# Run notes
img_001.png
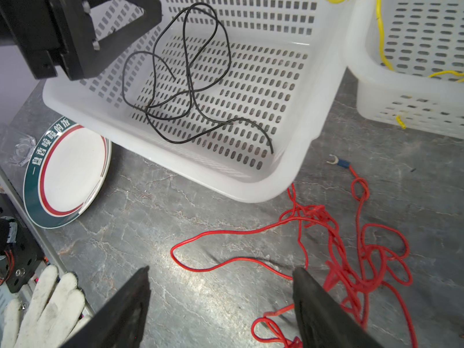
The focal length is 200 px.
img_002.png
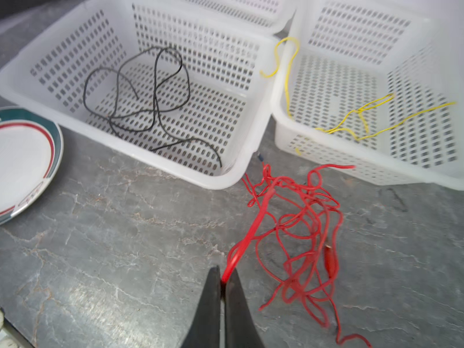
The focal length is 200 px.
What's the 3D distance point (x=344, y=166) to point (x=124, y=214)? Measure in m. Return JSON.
{"result_m": 0.342}
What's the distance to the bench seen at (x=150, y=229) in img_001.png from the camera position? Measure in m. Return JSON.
{"result_m": 0.275}
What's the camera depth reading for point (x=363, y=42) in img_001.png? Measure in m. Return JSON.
{"result_m": 0.145}
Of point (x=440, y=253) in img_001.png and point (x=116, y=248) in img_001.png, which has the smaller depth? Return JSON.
{"result": "point (x=440, y=253) in img_001.png"}
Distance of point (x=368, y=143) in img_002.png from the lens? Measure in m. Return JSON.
{"result_m": 0.374}
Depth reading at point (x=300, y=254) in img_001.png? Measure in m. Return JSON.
{"result_m": 0.222}
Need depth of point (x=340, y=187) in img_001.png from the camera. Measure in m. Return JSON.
{"result_m": 0.228}
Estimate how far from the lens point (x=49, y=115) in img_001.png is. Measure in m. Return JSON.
{"result_m": 0.407}
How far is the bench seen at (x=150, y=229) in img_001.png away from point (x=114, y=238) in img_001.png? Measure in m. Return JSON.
{"result_m": 0.064}
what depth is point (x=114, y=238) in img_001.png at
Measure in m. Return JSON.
{"result_m": 0.286}
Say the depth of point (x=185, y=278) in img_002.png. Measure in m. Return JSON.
{"result_m": 0.264}
